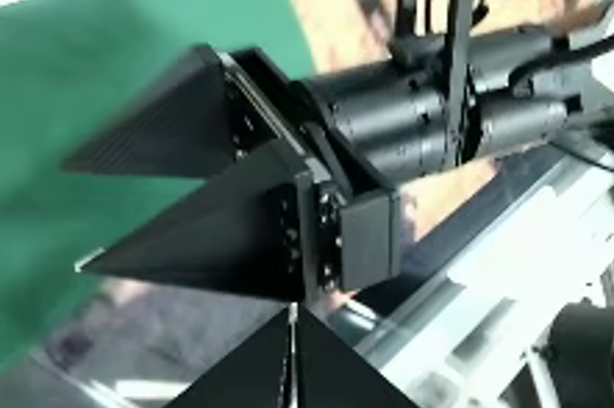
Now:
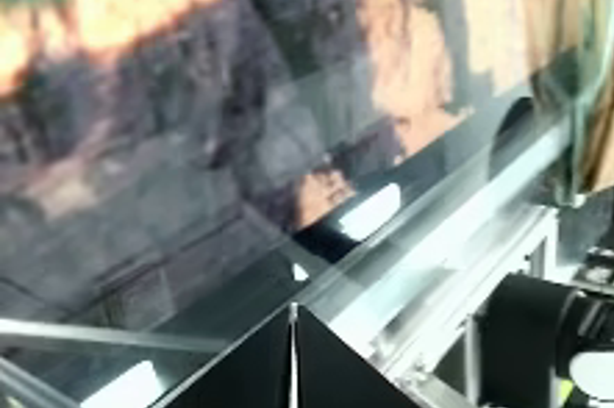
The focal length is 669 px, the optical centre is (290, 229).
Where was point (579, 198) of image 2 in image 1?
out of view
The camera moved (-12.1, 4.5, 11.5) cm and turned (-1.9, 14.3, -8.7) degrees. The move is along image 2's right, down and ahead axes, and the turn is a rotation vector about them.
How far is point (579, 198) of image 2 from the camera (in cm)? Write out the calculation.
Match in image 1: out of view, so can't triangulate
Depth by eye: about 87.6 cm
